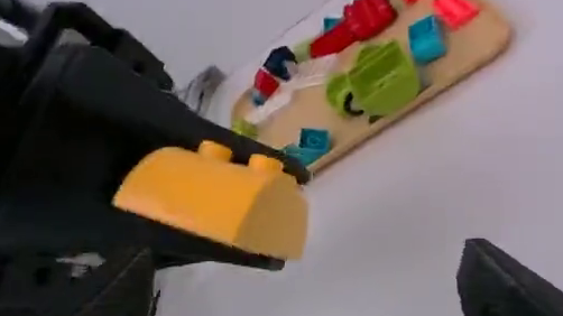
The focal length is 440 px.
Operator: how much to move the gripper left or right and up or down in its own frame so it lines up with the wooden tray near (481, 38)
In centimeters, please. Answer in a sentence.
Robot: In gripper coordinates, pointing the fingers straight at the wooden tray near (481, 38) calls for a shift of 17.2 centimetres to the right and 5.8 centimetres down.
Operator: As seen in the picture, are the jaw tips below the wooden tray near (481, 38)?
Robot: Yes.
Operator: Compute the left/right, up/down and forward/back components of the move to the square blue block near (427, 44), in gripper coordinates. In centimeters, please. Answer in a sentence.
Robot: The TCP reaches the square blue block near (427, 44) after a tool-frame translation of 12.5 centimetres to the right, 7.0 centimetres down and 36.8 centimetres forward.
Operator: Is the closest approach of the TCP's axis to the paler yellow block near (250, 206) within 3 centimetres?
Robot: yes
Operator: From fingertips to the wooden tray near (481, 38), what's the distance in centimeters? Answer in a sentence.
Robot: From the fingertips, the distance to the wooden tray near (481, 38) comes to 39.4 centimetres.
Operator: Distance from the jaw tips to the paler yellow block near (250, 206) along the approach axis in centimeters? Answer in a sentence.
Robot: The remaining forward travel before the fingers are even with the paler yellow block near (250, 206) is 0.6 centimetres.
